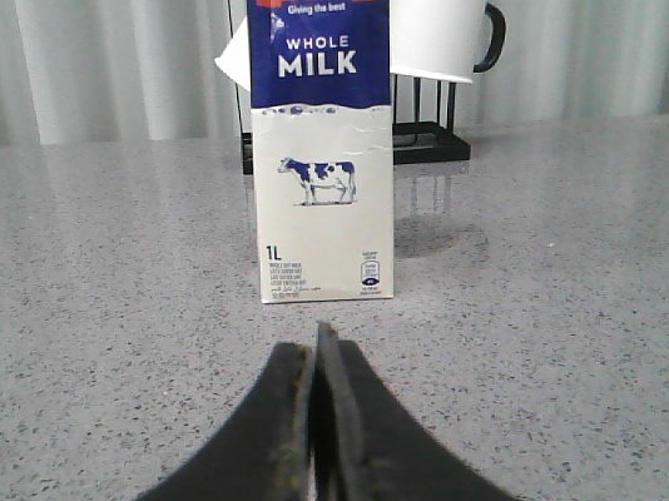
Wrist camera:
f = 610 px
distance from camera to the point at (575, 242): 41.7 cm.
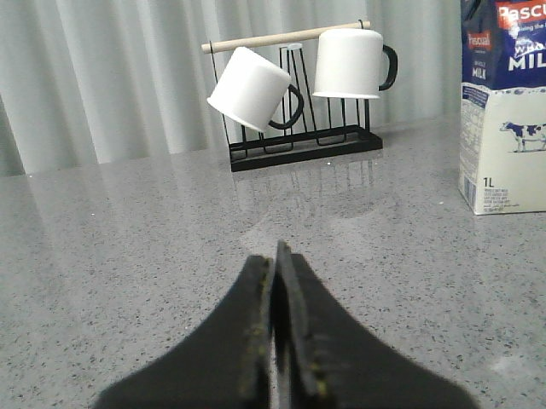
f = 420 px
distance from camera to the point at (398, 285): 28.8 cm.
